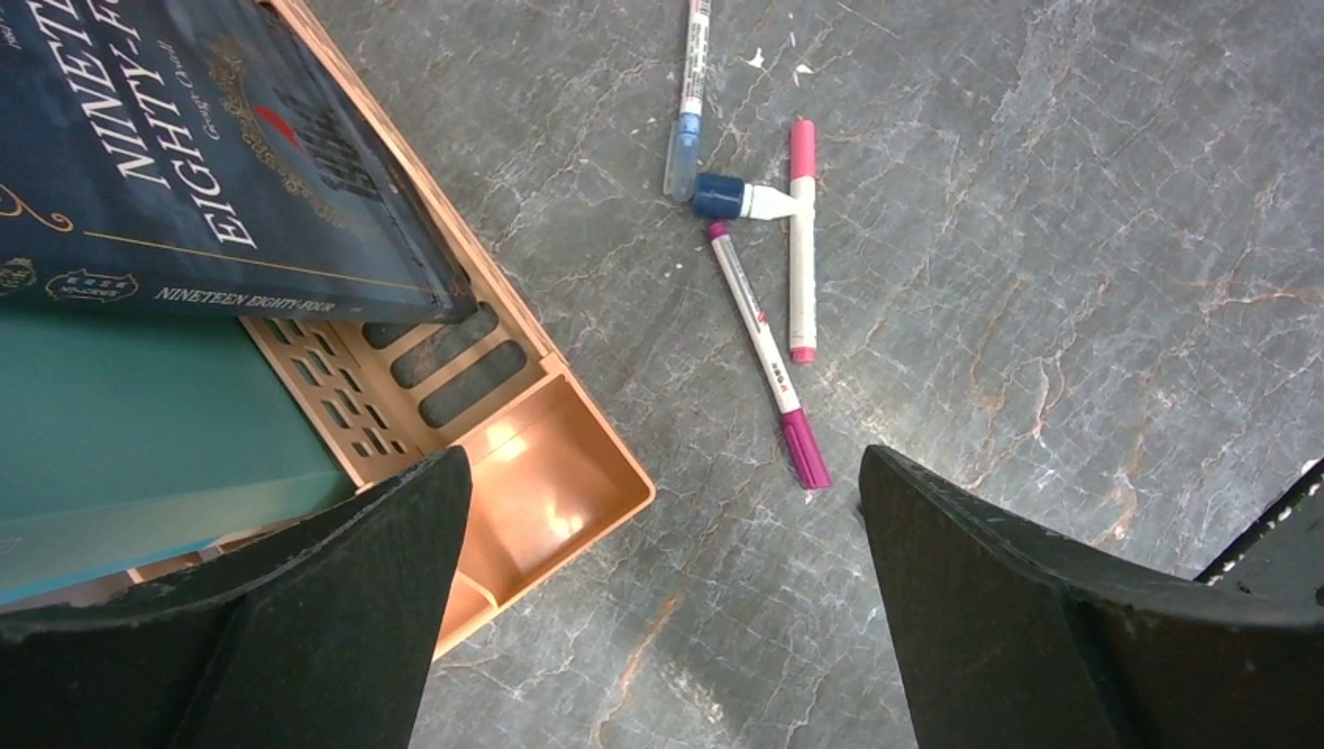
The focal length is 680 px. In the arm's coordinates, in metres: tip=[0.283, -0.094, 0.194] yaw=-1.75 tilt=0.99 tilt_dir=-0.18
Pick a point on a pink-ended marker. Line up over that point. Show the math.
Pink-ended marker: pixel (811, 468)
Where the gripper would land: (662, 456)
Gap right in the picture ≈ 0.071 m
Gap up in the picture ≈ -0.006 m
Picture right, in the arm's axes = (cos(yaw), sin(yaw)) = (cos(-1.75), sin(-1.75)) = (-0.178, -0.984)
Picture up, in the arm's axes = (-sin(yaw), cos(yaw)) = (0.984, -0.178)
Move = gap right × picture right + gap up × picture up = 0.071 × (-0.178, -0.984) + (-0.006) × (0.984, -0.178) = (-0.019, -0.069) m
New position = tip + move = (0.283, -0.094) + (-0.019, -0.069) = (0.264, -0.163) m
Distance to move = √((-0.019)² + (-0.069)²) = 0.072 m
Lined up already (within 0.02 m)? 0.072 ≥ 0.02, so no
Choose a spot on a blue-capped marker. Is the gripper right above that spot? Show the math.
Blue-capped marker: pixel (728, 198)
Where the gripper would land: (662, 456)
Gap right in the picture ≈ 0.031 m
Gap up in the picture ≈ 0.124 m
Picture right, in the arm's axes = (cos(yaw), sin(yaw)) = (cos(-1.75), sin(-1.75)) = (-0.178, -0.984)
Picture up, in the arm's axes = (-sin(yaw), cos(yaw)) = (0.984, -0.178)
Move = gap right × picture right + gap up × picture up = 0.031 × (-0.178, -0.984) + 0.124 × (0.984, -0.178) = (0.116, -0.053) m
New position = tip + move = (0.283, -0.094) + (0.116, -0.053) = (0.399, -0.147) m
Distance to move = √(0.116² + (-0.053)²) = 0.128 m
Lined up (within 0.02 m)? 0.128 ≥ 0.02, so no
